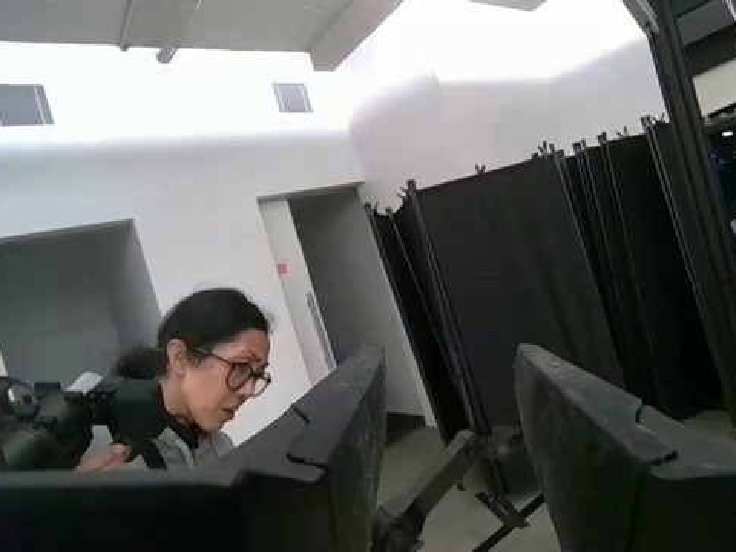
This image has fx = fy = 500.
Looking at this photo, what's the depth of the spot at pixel <546, 83>? 10.3 ft
How far apart, point to point, are the spot at pixel <512, 36> and the spot at pixel <227, 57>? 6.3 ft
At what distance from the camera does the spot at pixel <5, 42> appear? 9.4 ft
